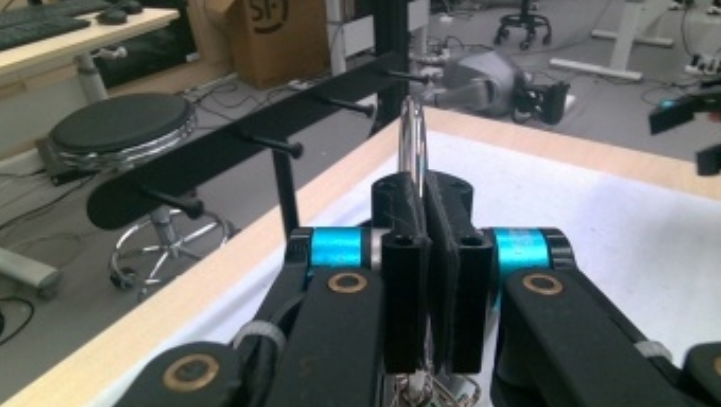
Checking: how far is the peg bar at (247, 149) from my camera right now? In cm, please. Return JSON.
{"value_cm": 26}
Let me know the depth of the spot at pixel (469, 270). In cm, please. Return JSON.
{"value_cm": 8}
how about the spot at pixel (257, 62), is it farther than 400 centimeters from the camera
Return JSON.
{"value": false}
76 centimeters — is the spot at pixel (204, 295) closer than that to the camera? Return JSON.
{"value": true}
